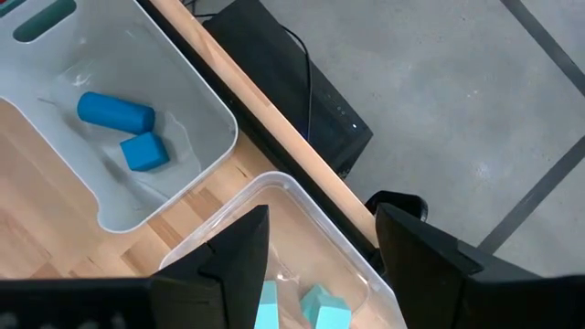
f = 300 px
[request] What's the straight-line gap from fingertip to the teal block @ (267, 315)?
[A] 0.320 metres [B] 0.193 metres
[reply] B
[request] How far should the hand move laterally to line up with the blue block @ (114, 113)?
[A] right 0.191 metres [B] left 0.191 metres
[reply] B
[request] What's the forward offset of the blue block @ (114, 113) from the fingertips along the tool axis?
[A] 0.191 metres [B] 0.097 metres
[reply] A
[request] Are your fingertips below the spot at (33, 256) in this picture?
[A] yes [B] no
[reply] B
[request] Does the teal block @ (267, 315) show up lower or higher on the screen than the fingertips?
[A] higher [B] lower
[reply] B
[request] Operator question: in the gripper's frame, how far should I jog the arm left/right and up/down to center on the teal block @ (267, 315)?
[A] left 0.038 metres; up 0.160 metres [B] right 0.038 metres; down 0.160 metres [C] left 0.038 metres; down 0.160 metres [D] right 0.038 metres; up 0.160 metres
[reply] C
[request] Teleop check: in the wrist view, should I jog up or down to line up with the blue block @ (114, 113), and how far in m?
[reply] Up 0.002 metres
